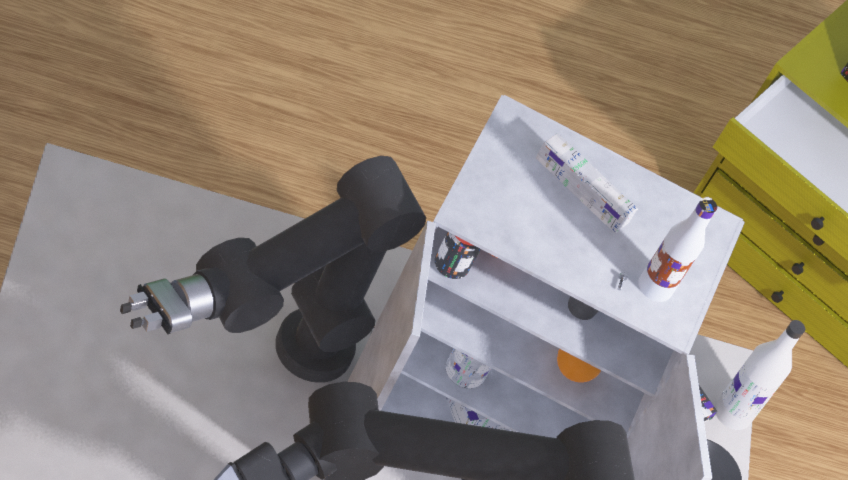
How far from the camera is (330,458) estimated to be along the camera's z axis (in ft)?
12.016

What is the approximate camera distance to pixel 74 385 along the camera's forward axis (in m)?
4.162

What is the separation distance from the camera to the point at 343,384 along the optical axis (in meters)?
3.706

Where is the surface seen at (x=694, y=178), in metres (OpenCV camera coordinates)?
(0.646, -0.147, 5.768)

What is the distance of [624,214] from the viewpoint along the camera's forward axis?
12.942ft

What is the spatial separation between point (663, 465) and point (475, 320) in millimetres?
436

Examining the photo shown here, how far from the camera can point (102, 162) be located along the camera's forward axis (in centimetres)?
444.8

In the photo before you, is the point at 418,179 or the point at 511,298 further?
the point at 418,179

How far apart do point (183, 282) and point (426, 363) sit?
1.665 feet

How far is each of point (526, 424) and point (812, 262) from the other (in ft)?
4.737

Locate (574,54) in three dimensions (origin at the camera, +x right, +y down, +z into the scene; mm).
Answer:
(367, -452, 5887)

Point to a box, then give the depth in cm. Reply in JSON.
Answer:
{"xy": [586, 183], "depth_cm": 396.1}

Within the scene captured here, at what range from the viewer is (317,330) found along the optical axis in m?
4.186

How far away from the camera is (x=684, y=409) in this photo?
3854 mm

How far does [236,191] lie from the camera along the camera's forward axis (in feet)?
17.578

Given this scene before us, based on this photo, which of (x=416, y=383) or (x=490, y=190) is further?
(x=416, y=383)

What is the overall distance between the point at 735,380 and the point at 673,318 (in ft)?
1.901

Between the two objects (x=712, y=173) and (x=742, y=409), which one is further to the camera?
(x=712, y=173)
